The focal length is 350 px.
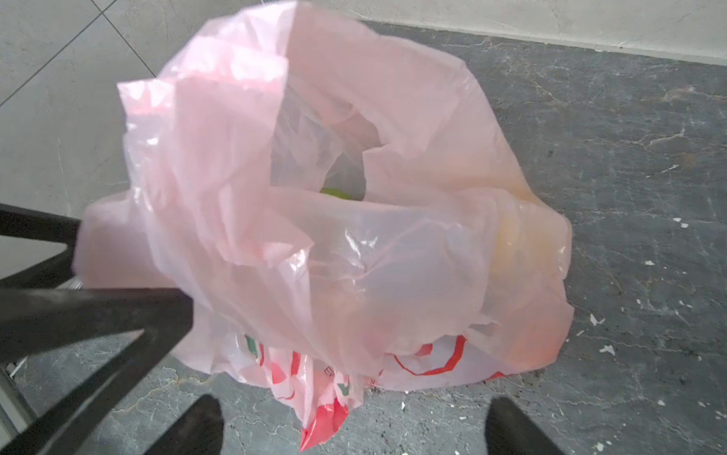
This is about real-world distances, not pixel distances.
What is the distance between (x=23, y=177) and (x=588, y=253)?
0.705 m

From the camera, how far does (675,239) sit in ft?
1.110

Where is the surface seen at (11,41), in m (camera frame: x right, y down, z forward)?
(-0.434, -0.216, 0.411)

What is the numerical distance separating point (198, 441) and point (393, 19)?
2.131 feet

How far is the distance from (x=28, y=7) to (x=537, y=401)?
2.288 feet

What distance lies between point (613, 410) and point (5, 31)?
742 millimetres

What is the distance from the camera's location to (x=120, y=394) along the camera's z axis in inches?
3.79

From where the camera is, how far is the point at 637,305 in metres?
0.322

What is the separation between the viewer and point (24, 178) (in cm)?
46.8

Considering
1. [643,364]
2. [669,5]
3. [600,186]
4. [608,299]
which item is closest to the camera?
[643,364]

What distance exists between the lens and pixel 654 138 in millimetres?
386

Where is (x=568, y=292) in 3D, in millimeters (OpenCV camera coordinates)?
(195, 57, 339)

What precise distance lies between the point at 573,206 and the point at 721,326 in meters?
0.144

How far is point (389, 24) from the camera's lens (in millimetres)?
587

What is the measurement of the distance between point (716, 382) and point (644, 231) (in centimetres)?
12.7

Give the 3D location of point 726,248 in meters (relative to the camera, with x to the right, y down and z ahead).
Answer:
(0.329, 0.017, 0.325)

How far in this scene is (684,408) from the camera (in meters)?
0.285

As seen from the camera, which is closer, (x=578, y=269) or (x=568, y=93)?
(x=578, y=269)

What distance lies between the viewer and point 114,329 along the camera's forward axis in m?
0.090

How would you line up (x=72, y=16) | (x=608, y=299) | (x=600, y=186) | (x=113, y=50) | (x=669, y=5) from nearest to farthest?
(x=608, y=299) < (x=600, y=186) < (x=669, y=5) < (x=72, y=16) < (x=113, y=50)

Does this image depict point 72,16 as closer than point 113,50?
Yes

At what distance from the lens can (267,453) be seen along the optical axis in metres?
0.341

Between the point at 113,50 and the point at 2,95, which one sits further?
the point at 113,50
